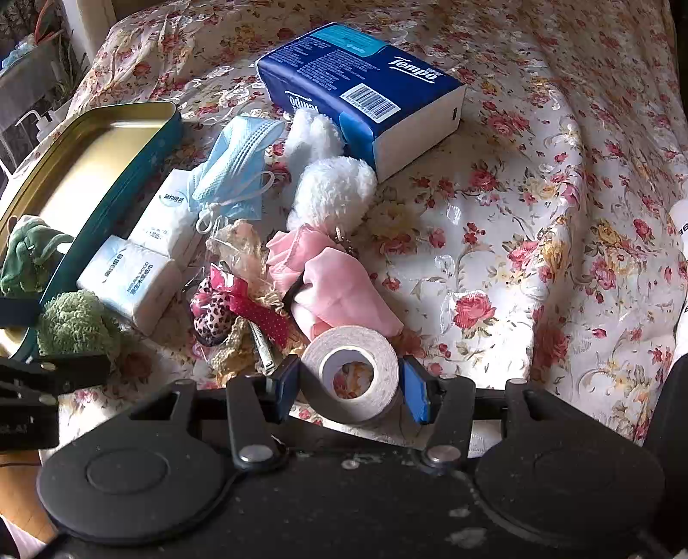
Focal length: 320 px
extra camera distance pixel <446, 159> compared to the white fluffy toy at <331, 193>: 5.4 centimetres
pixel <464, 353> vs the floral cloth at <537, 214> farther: the floral cloth at <537, 214>
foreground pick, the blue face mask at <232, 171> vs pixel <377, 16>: the blue face mask at <232, 171>
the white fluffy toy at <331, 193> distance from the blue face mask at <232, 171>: 6.8 centimetres
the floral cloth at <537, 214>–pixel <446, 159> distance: 8.3 centimetres
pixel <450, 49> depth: 32.8 centimetres
